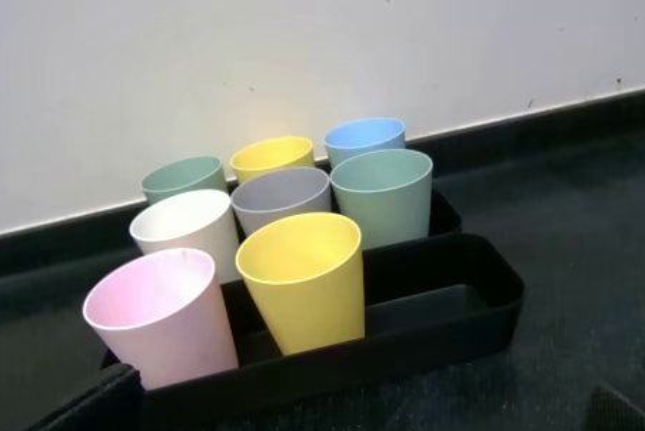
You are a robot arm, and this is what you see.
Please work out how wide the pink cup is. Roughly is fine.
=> 65mm.
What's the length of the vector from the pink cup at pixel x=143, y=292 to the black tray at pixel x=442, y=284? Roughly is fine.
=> 206mm.
